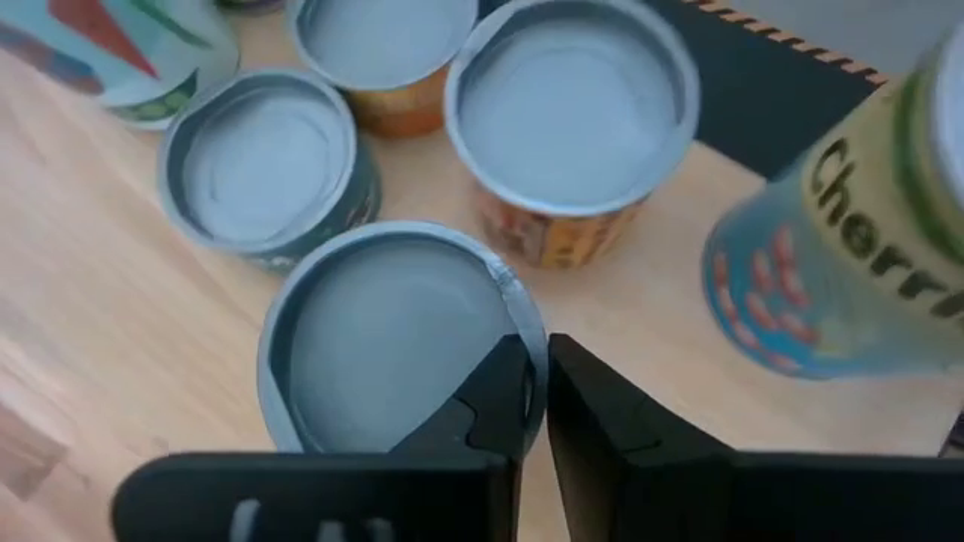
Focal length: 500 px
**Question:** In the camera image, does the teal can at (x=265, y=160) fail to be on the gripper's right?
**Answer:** yes

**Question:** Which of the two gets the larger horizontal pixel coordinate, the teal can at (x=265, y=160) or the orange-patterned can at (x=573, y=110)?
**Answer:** the orange-patterned can

